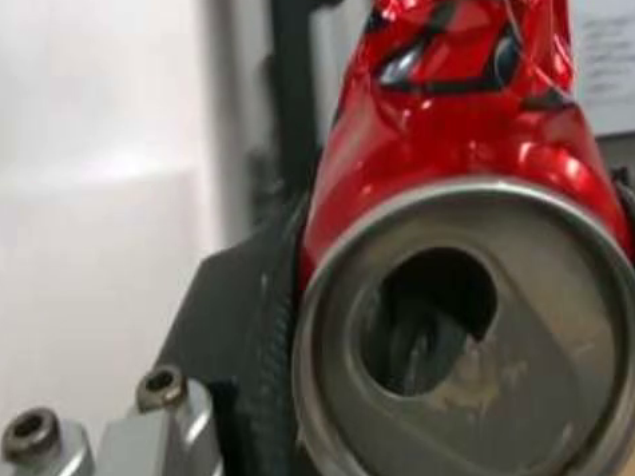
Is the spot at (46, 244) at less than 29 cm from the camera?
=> No
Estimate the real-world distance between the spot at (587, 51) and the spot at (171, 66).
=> 221.5 cm
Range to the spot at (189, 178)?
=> 57.8 cm
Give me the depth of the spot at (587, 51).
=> 240.0 cm
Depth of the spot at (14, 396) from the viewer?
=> 59.0 cm
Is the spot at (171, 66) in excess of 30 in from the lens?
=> No
